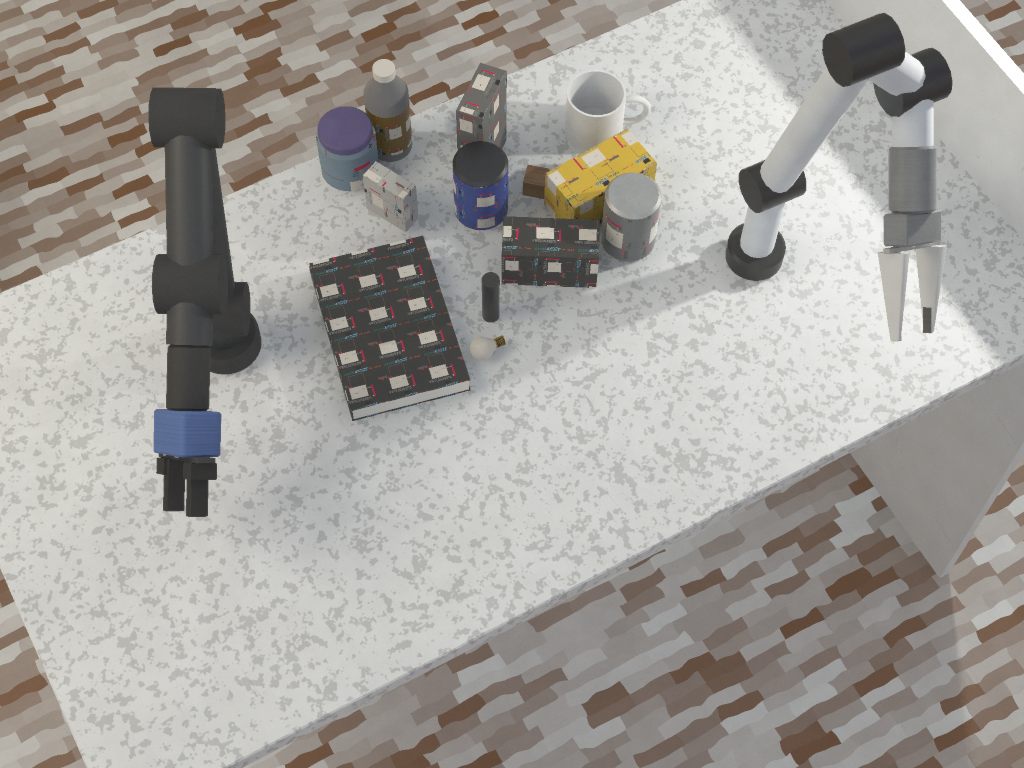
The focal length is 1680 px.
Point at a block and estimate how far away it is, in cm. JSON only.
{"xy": [534, 181], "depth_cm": 229.1}
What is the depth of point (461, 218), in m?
2.278
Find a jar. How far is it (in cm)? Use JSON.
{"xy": [346, 147], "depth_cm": 223.4}
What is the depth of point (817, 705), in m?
2.892
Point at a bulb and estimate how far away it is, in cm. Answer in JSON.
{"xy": [485, 346], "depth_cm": 216.8}
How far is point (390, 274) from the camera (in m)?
2.220
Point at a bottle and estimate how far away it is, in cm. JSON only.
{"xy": [389, 111], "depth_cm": 224.3}
